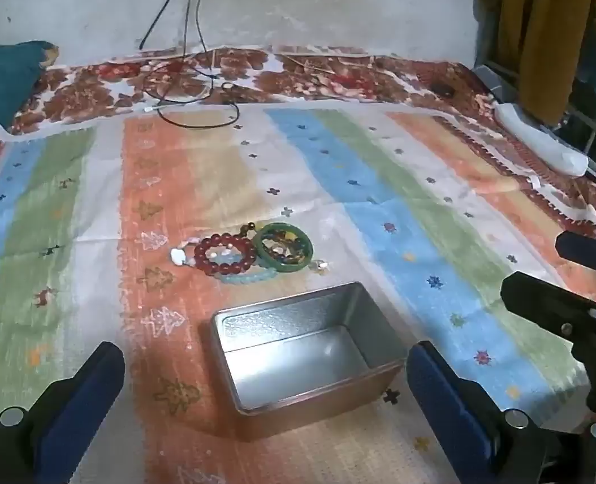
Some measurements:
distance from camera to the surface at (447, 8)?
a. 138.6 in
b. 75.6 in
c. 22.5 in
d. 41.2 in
d
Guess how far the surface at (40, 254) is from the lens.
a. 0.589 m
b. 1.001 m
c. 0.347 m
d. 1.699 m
c
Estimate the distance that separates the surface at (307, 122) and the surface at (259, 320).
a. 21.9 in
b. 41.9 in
a
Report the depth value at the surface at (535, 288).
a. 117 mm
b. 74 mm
a
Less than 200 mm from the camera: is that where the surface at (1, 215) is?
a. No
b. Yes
a
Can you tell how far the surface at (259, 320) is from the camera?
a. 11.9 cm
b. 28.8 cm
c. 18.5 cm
b
